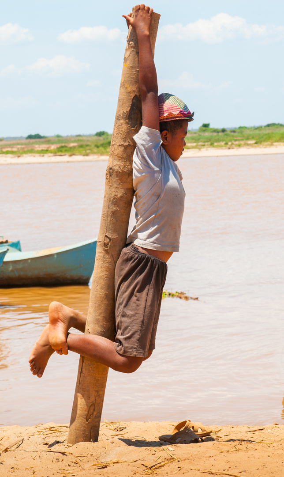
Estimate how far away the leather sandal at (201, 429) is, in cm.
625.0
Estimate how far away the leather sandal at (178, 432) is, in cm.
598.8
